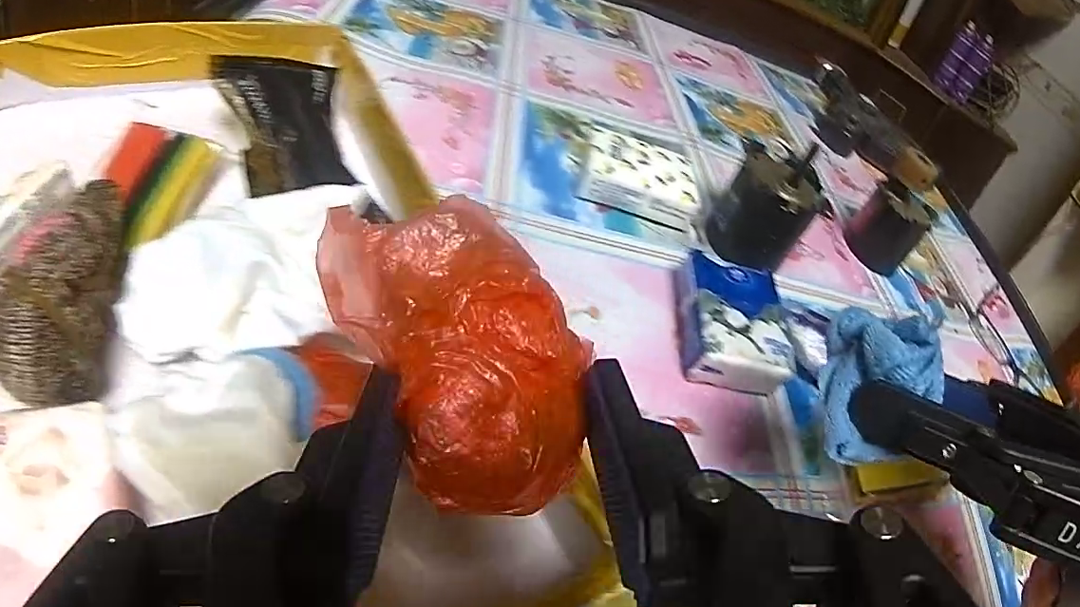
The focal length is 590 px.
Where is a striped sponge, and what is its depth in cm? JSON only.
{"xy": [163, 172], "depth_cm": 23.2}
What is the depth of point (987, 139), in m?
1.28
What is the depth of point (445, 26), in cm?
48.7
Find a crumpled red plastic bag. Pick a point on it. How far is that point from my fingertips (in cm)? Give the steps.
Where the fingertips would meet: at (497, 374), depth ≈ 13.1 cm
Crumpled red plastic bag: at (477, 352), depth ≈ 10.5 cm
Forward = object depth − fingertip depth = 10.5 − 13.1 = -2.6 cm
Right of the fingertips ≈ -0.4 cm
Down from the fingertips ≈ -1.1 cm
Straight-line distance = √(forward² + right² + down²) = √((-2.6)² + (-0.4)² + (-1.1)²) = 2.9 cm
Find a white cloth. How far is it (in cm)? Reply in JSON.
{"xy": [225, 295], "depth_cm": 18.8}
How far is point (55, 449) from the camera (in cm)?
12.7
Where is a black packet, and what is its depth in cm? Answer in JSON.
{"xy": [282, 129], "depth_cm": 24.8}
